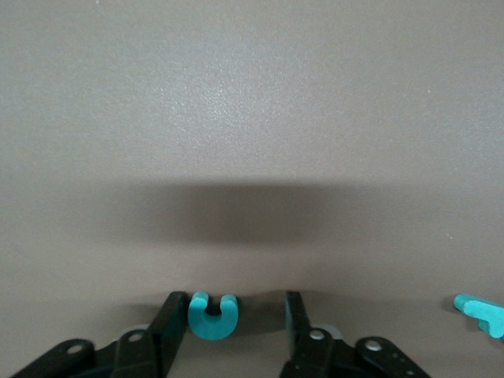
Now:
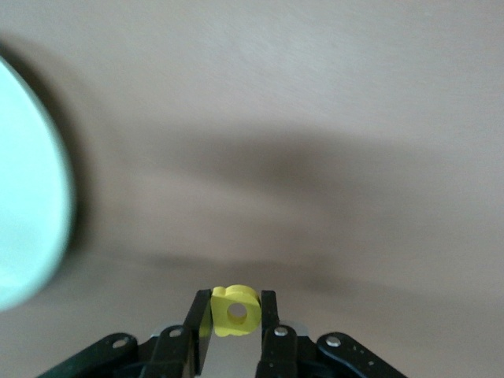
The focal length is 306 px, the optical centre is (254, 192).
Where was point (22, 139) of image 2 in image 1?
out of view
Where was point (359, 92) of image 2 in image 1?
[32, 37]
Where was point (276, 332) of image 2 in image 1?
on the gripper
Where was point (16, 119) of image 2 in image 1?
out of view
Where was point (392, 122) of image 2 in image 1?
[85, 66]
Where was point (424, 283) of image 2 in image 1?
[198, 265]
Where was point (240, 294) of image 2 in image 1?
moved
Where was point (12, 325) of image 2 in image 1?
out of view
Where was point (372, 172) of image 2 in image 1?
[83, 134]
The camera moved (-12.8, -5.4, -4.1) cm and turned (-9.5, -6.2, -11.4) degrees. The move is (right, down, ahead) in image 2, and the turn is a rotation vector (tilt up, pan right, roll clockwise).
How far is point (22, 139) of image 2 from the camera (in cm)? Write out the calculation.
Same point in image 1: out of view, so can't triangulate
Depth by eye ≈ 19.4 cm
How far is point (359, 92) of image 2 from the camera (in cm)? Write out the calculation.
Same point in image 1: (32, 37)
Lens distortion: small
Without the rotation = (32, 37) rotated by (9.5, 6.2, 11.4) degrees = (98, -61)
Parallax in x = 98 − 359 = -261 px
Pixels from centre = 98 − 254 = -156 px
Depth = (focal length × move right − pixels from centre × move ahead) / parallax = (306 × (-12.8) − (-156) × (-4.1)) / (-261) = (-3916.8 − 639.6) / (-261) = -4556.4 / (-261) = 17.5 cm
